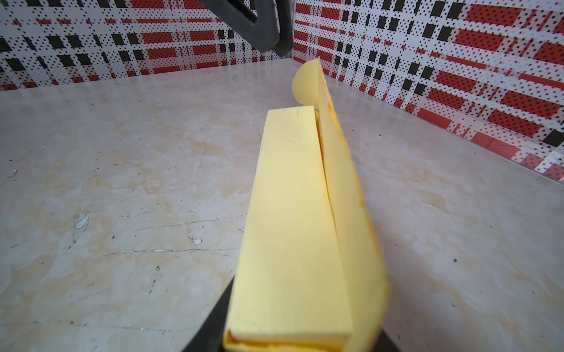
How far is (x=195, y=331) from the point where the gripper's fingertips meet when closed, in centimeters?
9.7

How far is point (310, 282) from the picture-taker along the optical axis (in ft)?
0.23

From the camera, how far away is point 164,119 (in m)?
0.35

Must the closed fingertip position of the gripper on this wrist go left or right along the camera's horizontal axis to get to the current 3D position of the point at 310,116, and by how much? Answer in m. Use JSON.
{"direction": "right", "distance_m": 0.020}

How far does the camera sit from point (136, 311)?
5.80 inches

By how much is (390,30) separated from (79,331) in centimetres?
65.0

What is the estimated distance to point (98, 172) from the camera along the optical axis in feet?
0.81

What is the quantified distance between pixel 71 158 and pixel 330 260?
35.6cm

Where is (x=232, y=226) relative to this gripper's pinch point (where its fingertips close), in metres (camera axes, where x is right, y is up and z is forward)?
(-0.053, -0.002, 0.109)

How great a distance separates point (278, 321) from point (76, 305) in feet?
0.60

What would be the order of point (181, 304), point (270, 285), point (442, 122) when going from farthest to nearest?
point (442, 122), point (181, 304), point (270, 285)

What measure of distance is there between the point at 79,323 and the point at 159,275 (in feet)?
0.17

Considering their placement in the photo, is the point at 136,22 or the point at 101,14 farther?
the point at 136,22

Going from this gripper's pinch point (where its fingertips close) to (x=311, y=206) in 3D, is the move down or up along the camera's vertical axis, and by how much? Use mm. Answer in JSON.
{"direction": "up", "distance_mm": 35}

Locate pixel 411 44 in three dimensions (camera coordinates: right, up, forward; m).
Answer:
(0.277, 0.263, 0.436)

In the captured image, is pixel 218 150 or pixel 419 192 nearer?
pixel 419 192

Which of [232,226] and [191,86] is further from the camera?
[191,86]

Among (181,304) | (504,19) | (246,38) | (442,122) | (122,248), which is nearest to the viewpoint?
(246,38)

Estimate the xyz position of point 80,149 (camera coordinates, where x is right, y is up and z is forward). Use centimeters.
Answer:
(-28.5, 2.8, 27.5)

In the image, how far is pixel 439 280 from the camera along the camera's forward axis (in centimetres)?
17.6

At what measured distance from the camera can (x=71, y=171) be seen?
24.3 cm

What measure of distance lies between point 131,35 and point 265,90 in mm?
357

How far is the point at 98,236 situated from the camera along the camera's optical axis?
18.6cm

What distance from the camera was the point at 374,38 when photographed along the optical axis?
49.5 centimetres

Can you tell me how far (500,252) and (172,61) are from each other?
0.74 metres

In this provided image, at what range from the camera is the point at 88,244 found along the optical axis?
0.592ft

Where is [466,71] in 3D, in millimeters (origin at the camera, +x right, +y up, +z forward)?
(347, 181, 380)
